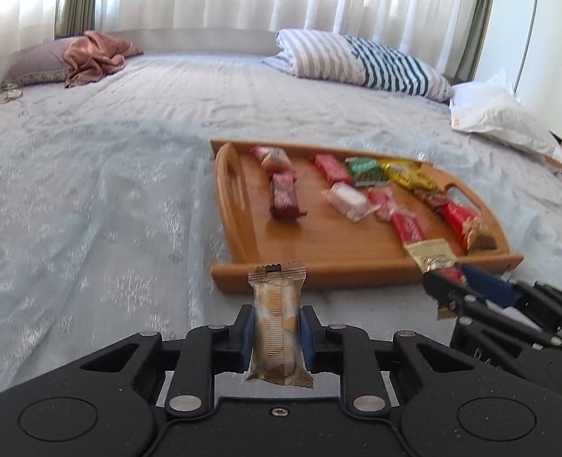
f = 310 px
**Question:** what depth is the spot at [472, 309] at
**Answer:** 6.0 in

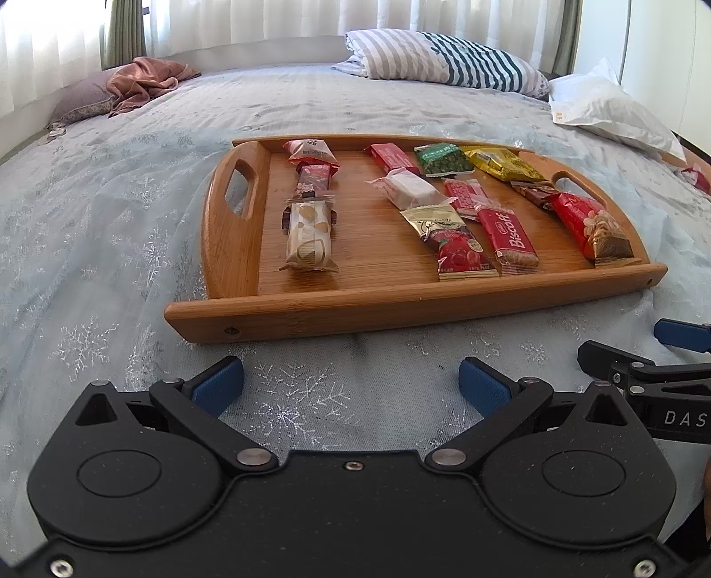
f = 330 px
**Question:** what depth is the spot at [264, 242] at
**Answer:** 8.4 in

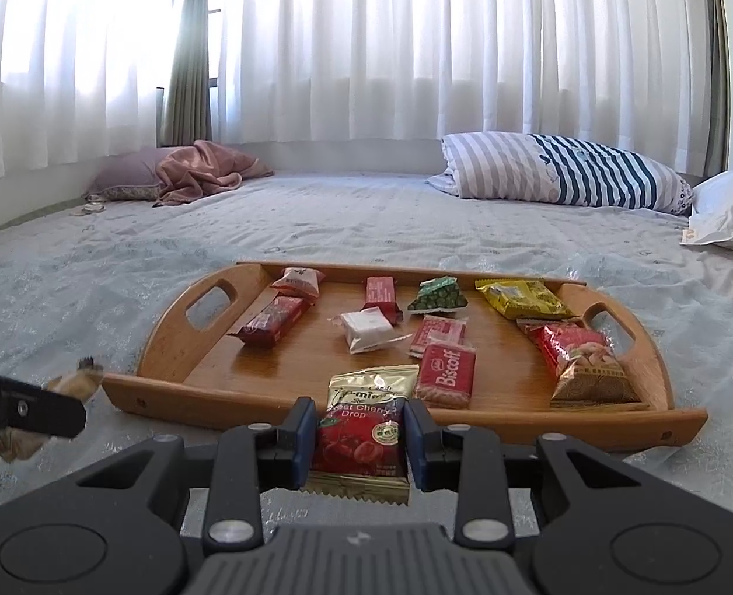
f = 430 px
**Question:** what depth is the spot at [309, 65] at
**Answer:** 63.9 in

